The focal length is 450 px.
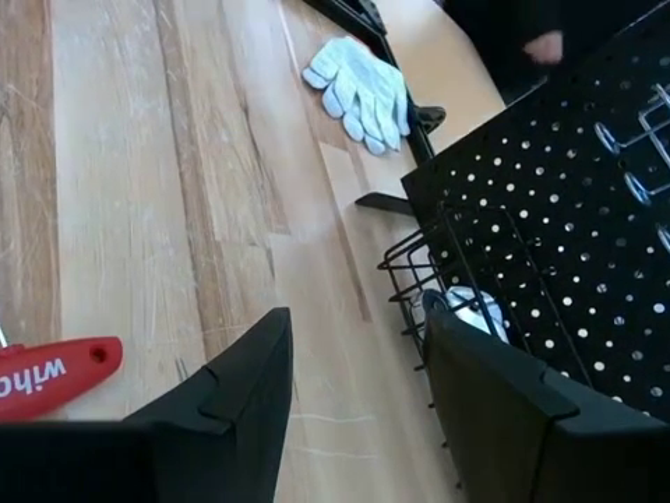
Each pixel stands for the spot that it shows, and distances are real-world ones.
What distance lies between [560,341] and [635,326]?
5.1cm

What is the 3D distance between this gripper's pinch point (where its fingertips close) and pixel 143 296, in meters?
0.152

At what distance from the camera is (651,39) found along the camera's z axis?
328 millimetres

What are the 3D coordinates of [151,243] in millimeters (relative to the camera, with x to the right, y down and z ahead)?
(-99, -4, 239)

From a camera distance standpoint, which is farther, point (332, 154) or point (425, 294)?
point (332, 154)

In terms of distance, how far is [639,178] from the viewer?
324 mm

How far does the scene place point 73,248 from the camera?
0.678 ft

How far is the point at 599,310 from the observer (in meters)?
0.337

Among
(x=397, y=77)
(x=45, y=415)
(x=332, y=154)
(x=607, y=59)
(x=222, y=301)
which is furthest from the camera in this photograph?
(x=397, y=77)

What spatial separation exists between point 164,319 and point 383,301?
7.67 inches

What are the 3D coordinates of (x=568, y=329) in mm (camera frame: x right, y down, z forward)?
(178, 59, 350)

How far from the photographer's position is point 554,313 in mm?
356

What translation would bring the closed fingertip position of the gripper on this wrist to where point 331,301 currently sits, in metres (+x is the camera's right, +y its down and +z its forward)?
(-0.010, 0.017, 0.217)

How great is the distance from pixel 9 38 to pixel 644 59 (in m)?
0.407

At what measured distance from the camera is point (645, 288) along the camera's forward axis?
319 mm

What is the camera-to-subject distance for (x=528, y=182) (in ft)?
1.229

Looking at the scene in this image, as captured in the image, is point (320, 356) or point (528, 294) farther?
point (528, 294)

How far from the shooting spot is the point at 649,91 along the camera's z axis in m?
0.325

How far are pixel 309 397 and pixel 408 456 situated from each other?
0.306 ft

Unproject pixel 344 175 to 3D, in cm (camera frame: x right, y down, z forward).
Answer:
(0.8, -7.1, 42.1)

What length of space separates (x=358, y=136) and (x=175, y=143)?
9.10 inches

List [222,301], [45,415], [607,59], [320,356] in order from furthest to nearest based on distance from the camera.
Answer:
1. [607,59]
2. [320,356]
3. [222,301]
4. [45,415]

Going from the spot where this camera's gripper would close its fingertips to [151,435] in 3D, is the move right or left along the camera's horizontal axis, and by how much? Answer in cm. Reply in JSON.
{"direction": "left", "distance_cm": 2.1}

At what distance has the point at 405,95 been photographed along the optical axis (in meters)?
0.564

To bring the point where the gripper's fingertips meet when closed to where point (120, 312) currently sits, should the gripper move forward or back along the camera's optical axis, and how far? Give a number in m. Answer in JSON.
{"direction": "forward", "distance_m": 0.100}

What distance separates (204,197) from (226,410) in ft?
0.784
